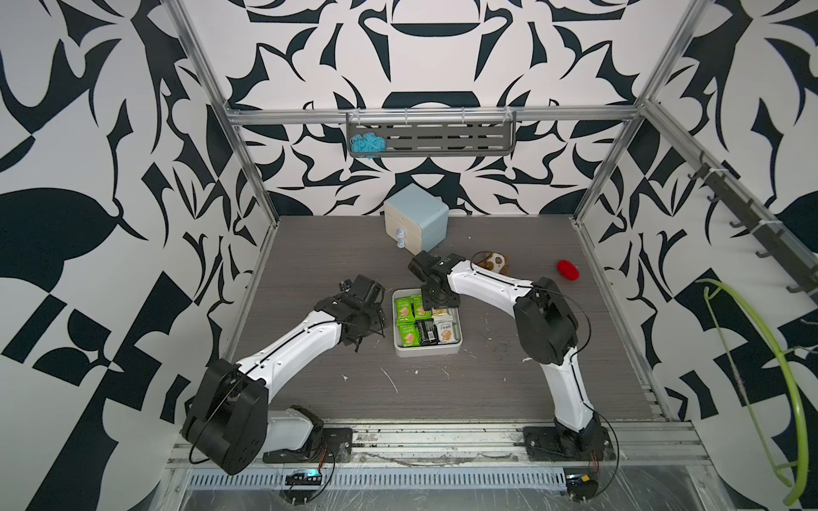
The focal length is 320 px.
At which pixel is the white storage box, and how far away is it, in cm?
(401, 350), 85.7 cm
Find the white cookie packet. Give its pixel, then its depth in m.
(443, 325), 0.915 m
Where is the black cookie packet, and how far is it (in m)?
(427, 330), 0.904 m
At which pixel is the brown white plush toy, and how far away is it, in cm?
(496, 262), 105.0 cm
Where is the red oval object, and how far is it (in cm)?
(569, 270), 107.2 cm
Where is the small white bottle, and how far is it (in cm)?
(401, 233), 106.2 cm
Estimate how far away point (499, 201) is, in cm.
122.6
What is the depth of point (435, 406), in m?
0.812
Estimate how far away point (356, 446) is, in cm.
76.0
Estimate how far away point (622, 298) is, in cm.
103.2
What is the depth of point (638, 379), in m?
0.865
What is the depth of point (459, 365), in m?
0.879
